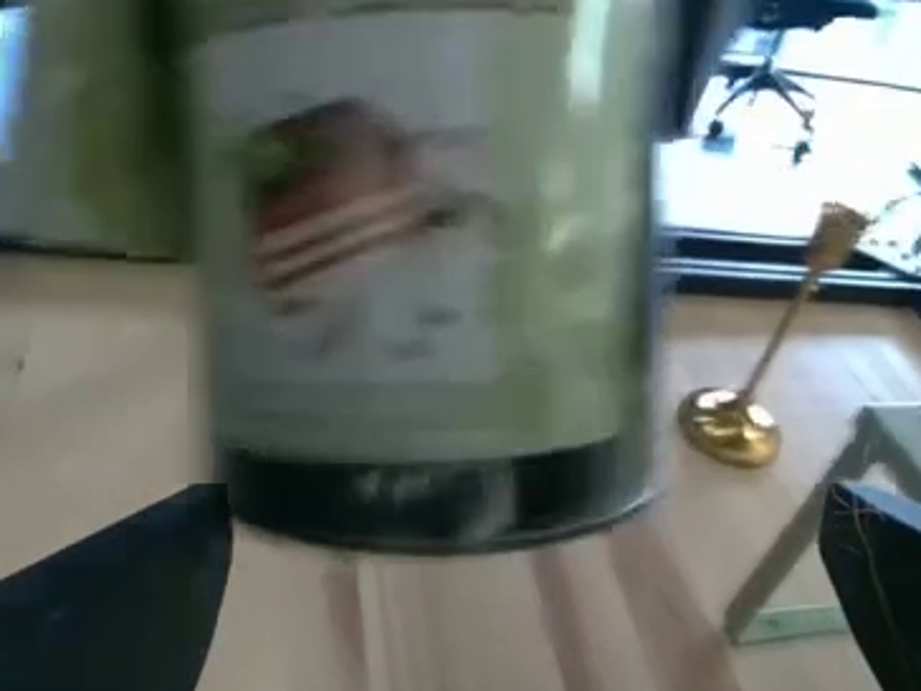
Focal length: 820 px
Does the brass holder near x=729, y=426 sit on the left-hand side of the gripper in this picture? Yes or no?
no

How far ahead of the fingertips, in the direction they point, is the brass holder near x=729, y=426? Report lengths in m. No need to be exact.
roughly 0.38 metres

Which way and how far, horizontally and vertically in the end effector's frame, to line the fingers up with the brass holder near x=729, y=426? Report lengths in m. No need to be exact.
right by 0.16 metres, down by 0.16 metres

